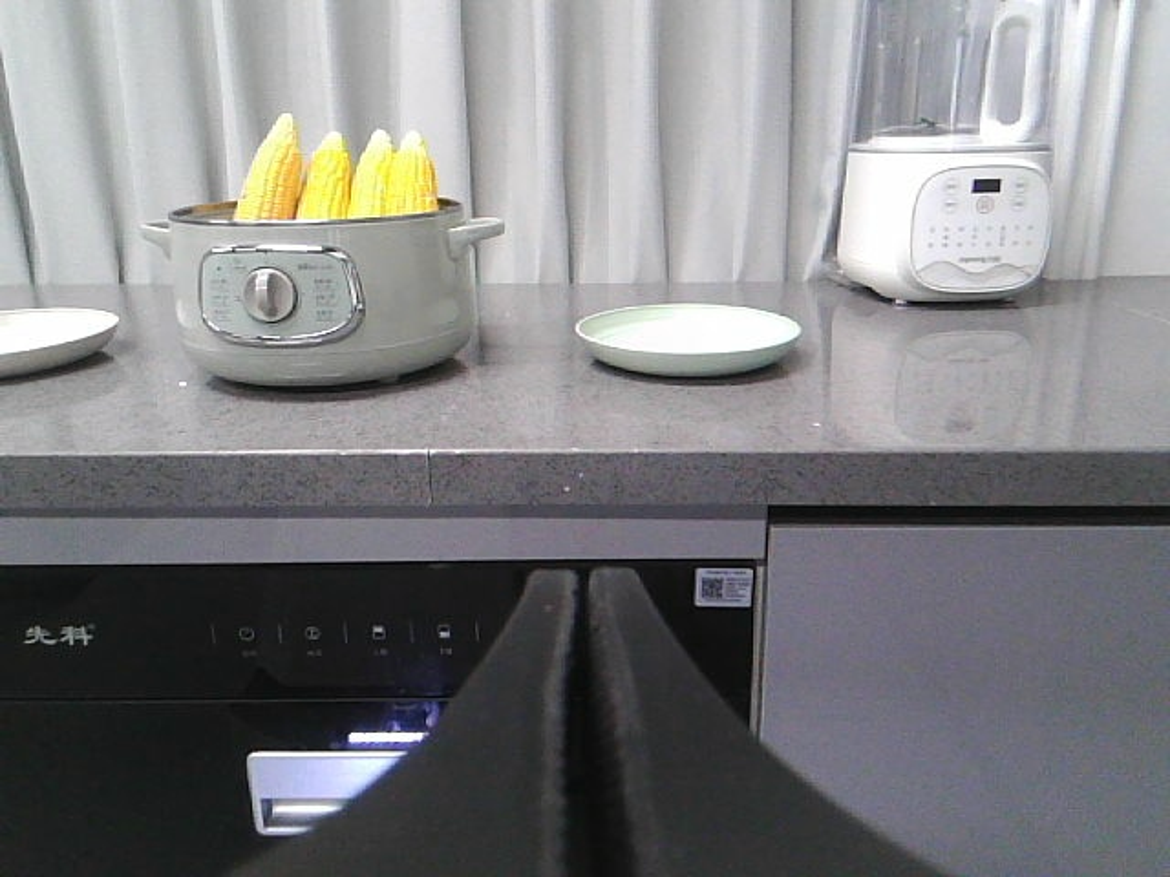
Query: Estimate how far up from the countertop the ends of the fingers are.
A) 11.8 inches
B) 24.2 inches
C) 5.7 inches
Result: C
